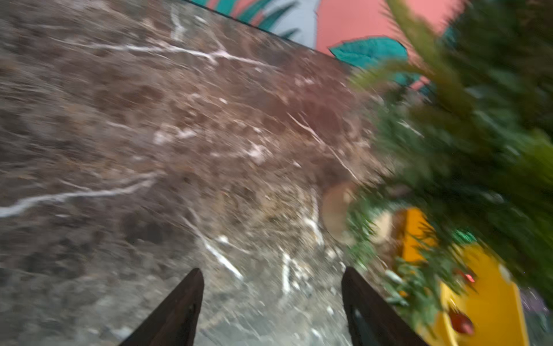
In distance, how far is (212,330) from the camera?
179 mm

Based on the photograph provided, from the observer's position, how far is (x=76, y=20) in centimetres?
23.1

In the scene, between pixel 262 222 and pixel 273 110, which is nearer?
pixel 262 222

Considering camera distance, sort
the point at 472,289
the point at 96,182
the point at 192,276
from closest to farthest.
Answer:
the point at 192,276, the point at 96,182, the point at 472,289

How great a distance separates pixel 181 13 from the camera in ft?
1.002

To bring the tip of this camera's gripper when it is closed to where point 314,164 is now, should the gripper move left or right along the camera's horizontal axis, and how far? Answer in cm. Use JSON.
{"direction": "right", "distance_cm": 6.7}

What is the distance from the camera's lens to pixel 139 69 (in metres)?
0.241

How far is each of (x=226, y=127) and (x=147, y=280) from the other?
179 mm

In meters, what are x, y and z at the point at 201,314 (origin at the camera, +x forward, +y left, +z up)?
(0.180, 0.066, -0.127)

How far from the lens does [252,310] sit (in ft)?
0.652

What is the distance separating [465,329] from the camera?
0.917 feet

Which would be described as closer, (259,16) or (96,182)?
(96,182)

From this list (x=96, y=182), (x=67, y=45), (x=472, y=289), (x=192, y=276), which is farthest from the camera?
(x=472, y=289)

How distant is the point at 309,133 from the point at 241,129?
119 millimetres

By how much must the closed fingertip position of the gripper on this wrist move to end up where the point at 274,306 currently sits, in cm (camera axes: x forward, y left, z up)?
(11.3, -0.3, -8.9)

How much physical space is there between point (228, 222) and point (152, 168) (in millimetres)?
97

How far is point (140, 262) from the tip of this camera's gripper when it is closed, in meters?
0.146

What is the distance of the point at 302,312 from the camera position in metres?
0.219

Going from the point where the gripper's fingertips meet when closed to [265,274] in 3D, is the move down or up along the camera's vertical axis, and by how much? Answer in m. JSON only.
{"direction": "down", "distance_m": 0.060}

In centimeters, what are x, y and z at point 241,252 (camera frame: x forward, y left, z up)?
(21.4, 3.3, -8.8)

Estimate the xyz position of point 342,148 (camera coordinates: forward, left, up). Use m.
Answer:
(0.351, -0.127, 0.034)

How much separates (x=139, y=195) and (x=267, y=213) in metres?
0.139

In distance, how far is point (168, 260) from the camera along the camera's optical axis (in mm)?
184

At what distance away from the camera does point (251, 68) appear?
0.325 meters

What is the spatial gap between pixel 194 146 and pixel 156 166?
4.6 centimetres

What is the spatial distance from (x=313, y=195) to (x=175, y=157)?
188 mm
